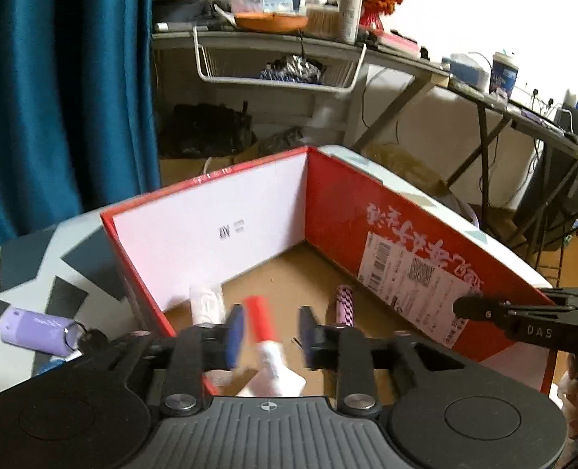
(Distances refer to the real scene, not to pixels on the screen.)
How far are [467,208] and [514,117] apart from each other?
18.61 inches

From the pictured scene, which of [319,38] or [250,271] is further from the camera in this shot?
[319,38]

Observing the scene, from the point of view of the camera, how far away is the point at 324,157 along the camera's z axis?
0.304 metres

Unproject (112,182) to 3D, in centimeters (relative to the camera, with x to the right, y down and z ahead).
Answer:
(-28.2, -8.5, 42.5)

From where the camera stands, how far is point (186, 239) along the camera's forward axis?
0.248 m

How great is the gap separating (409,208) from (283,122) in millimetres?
995

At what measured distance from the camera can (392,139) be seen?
4.043 feet

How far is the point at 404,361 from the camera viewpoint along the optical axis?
7.5 cm

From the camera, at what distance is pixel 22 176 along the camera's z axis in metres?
0.287

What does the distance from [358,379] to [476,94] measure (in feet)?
2.536

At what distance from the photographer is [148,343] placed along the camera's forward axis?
8.3 centimetres

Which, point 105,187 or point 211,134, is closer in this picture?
point 105,187

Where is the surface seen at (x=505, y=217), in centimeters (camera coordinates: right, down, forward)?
(138.4, -11.1, 157.5)

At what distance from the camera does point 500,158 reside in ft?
4.422

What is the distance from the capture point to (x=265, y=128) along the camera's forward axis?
3.769 feet

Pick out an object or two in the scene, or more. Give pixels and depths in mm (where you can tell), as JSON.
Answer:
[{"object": "glossy red cardboard box", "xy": [340, 226], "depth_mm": 318}, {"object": "slim red-capped marker", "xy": [261, 324]}]

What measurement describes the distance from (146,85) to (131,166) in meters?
0.187

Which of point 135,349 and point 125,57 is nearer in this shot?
point 135,349
